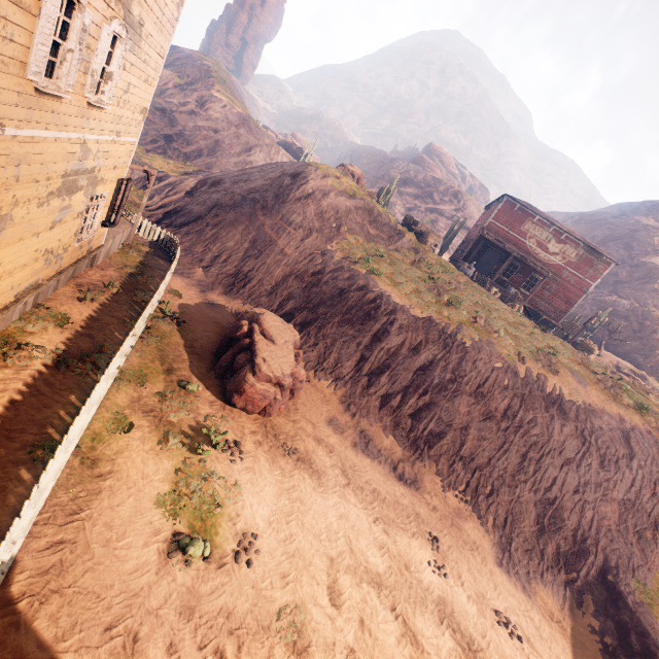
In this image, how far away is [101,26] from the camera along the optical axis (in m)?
6.33

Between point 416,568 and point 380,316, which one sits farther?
point 380,316

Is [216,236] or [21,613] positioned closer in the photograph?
[21,613]

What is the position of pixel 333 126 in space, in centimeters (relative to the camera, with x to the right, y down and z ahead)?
(86, -4860, 7875)

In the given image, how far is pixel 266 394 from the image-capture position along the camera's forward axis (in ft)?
33.7

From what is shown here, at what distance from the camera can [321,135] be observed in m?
77.0

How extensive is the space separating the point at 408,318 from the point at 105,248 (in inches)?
513

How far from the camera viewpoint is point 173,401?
29.8ft

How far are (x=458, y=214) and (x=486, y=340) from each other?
4690 cm

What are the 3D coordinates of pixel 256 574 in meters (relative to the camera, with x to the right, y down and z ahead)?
(-1.46, 4.90, 6.61)

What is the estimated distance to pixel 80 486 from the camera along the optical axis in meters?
6.23

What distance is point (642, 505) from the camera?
12992 mm

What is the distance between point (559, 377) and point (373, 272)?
412 inches

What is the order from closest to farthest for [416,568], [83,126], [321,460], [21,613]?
[21,613] → [83,126] → [416,568] → [321,460]

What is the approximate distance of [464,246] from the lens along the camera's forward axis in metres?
30.9

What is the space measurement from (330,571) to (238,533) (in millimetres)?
2296

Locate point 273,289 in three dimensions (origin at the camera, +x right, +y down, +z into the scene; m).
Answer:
(-2.95, -2.08, 17.31)

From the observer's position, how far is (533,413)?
14016 millimetres

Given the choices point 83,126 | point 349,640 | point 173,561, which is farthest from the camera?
point 83,126

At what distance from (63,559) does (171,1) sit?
13.1 m

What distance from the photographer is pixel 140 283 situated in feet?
44.1

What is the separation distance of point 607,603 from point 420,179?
200 feet

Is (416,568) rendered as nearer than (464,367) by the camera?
Yes
